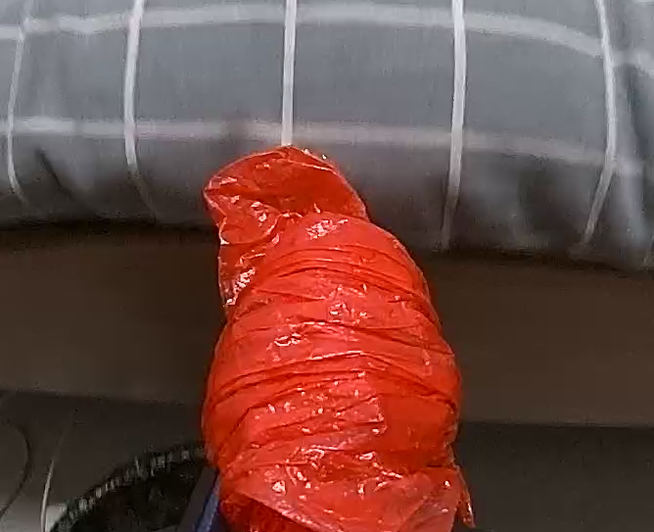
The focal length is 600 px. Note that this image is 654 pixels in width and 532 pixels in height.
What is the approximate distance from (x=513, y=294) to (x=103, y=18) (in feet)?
0.623

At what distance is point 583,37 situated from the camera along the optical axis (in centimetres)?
16.6

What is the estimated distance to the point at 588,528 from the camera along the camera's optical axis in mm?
537

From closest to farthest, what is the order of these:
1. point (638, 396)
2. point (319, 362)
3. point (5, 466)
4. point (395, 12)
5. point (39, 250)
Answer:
point (319, 362)
point (395, 12)
point (39, 250)
point (638, 396)
point (5, 466)

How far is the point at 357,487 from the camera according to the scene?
0.093 m

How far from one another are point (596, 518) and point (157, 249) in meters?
0.531

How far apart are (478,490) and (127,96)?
52.8 centimetres

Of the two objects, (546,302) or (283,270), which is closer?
(283,270)

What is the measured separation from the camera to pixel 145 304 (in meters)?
0.276

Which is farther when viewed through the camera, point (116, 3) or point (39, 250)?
point (39, 250)

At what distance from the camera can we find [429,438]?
104mm

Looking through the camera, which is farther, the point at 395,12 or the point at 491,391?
the point at 491,391

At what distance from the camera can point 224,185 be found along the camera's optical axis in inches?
6.18

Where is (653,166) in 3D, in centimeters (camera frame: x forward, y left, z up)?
(16.9, -10.2, 3.4)

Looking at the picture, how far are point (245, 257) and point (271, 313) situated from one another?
2.6 cm

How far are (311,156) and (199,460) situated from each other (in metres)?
0.259

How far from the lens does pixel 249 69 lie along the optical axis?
0.562 ft

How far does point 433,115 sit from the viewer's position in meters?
0.167

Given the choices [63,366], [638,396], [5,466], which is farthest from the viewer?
[5,466]

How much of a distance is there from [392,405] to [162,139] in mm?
113

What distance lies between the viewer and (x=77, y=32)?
0.582 feet

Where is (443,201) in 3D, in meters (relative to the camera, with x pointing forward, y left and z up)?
(0.176, -0.034, 0.019)

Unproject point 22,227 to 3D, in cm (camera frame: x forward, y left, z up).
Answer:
(24.3, 13.4, 2.0)
